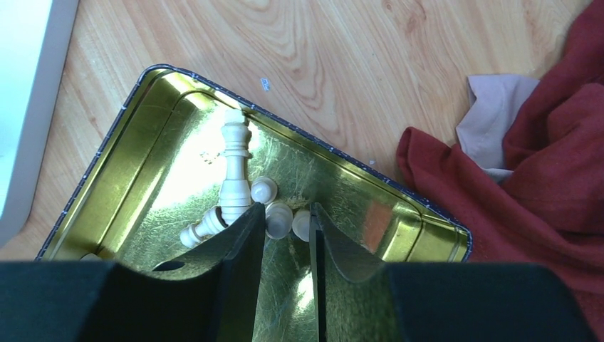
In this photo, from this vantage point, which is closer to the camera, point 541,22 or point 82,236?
point 82,236

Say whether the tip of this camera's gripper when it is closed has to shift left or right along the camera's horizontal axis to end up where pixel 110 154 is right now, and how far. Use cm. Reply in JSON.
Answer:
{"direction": "left", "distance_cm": 8.1}

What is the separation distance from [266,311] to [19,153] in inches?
6.53

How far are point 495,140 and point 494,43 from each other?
0.218ft

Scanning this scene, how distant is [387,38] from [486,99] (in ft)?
0.234

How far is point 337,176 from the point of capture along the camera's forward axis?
0.189 m

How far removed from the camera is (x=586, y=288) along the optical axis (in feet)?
0.409

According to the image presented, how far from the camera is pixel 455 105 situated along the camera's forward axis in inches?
7.80

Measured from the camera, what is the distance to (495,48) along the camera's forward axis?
20.0 centimetres

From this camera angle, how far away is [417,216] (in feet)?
0.624

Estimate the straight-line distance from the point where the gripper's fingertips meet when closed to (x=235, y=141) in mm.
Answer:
51

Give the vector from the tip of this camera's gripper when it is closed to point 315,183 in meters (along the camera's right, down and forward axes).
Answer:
(0.016, -0.011, 0.040)

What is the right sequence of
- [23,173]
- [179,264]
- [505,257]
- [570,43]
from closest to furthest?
[179,264]
[505,257]
[23,173]
[570,43]

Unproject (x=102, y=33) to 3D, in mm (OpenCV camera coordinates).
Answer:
(-121, -84, 187)

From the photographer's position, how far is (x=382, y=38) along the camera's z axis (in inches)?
7.74

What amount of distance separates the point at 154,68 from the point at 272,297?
142 mm

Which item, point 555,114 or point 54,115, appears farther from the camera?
point 54,115

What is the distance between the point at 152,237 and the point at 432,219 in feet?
0.541

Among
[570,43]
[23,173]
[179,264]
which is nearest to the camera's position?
[179,264]

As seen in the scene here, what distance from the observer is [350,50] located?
0.195 m

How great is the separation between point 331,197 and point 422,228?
0.194ft

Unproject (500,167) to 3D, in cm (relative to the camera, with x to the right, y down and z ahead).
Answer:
(12.5, -0.1, 18.8)

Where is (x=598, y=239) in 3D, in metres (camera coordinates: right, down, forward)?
(0.122, 0.029, 0.124)

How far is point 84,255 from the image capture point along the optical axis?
0.557ft

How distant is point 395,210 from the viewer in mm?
190

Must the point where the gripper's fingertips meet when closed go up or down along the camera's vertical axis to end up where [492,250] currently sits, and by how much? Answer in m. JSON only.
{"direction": "down", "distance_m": 0.019}
